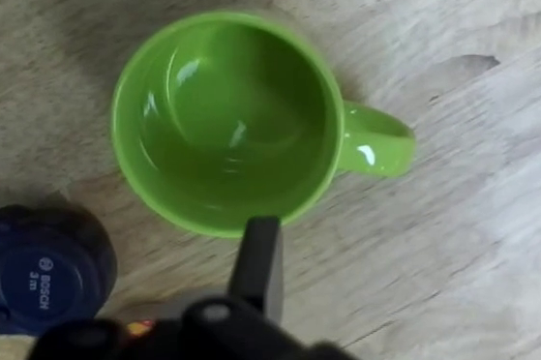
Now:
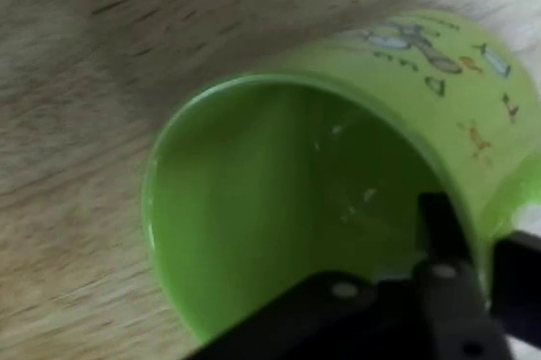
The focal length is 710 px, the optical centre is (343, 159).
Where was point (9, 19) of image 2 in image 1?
[128, 35]
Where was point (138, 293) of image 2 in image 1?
hidden
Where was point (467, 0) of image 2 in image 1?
out of view
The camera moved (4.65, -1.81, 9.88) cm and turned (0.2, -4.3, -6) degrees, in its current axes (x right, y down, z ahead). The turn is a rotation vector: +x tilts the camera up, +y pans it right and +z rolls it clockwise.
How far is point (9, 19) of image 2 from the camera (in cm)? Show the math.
In image 1: (128, 35)
Lens distortion: small
Without the rotation = (128, 35) rotated by (-0.2, 4.3, 6) degrees = (199, 21)
Parallax in x = 199 - 9 = 190 px
Pixels from centre = 199 - 343 = -144 px
Depth = (focal length · move right - pixels from centre · move ahead) / parallax = (710 · 4.65 - (-144) · 9.88) / 190 = (3301.5 - (-1422.72)) / 190 = 4724.22 / 190 = 24.9 cm
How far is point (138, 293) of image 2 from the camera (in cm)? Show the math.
In image 1: hidden, so can't triangulate
Depth by eye ≈ 27.8 cm
